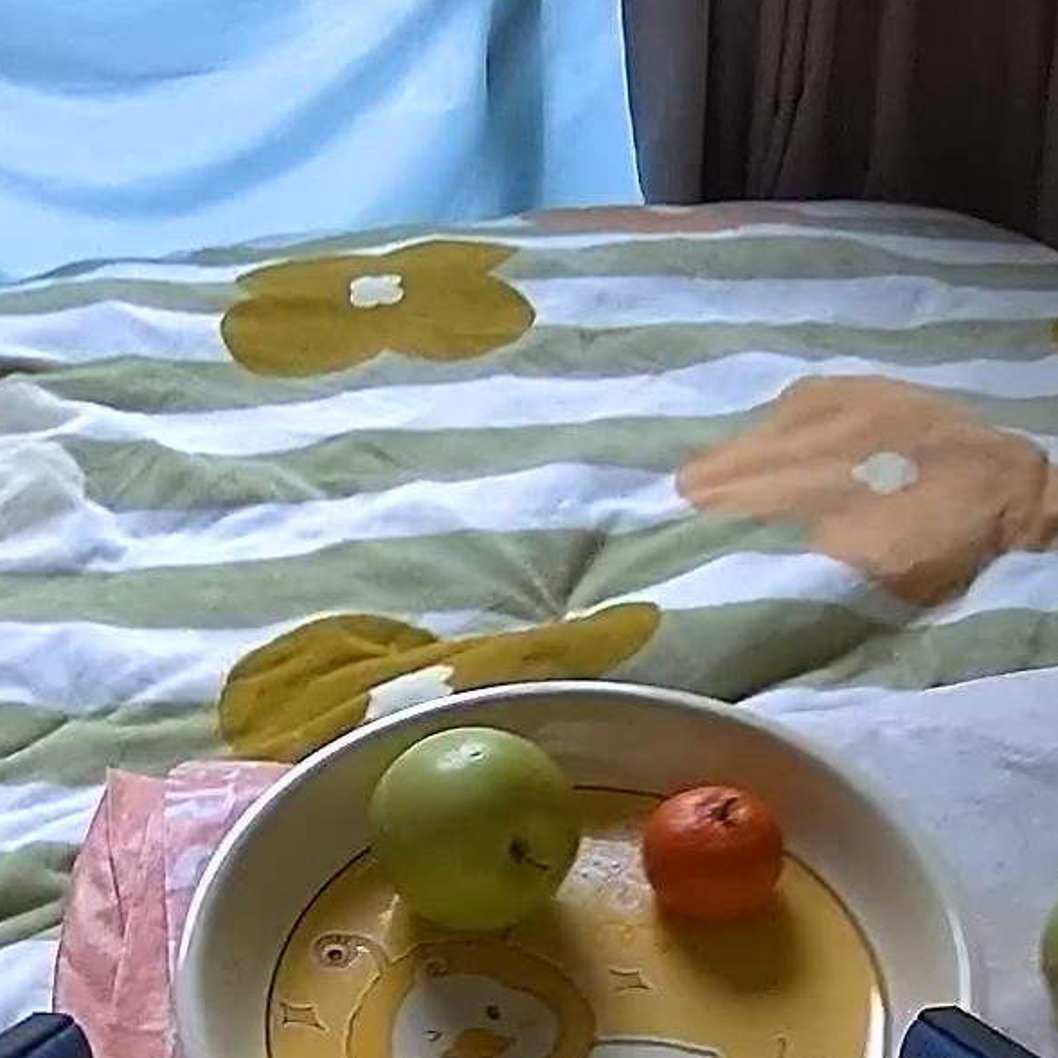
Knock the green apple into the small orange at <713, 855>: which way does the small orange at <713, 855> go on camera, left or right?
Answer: Right
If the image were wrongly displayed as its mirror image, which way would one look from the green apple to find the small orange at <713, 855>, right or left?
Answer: Left
